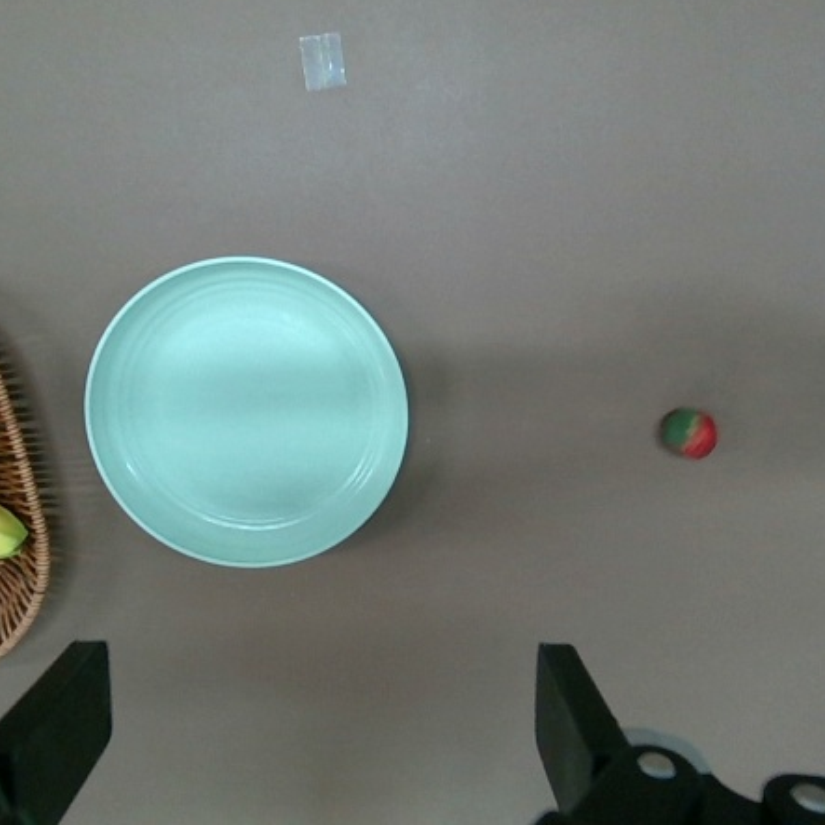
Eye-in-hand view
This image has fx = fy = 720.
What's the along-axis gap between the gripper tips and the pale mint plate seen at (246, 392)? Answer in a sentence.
In the gripper's forward direction, the gap from the tips to the pale mint plate seen at (246, 392) measures 30.0 cm.

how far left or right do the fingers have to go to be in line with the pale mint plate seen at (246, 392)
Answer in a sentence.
The lateral move that lines the hand up with the pale mint plate seen at (246, 392) is 6.9 cm to the left.

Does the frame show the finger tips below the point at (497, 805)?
No.

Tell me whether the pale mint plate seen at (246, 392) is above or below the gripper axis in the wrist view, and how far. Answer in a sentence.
The TCP, moving up or down in the tool frame to center on the pale mint plate seen at (246, 392), needs to go 3.2 cm up.

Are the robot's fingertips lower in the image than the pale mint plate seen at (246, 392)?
Yes.

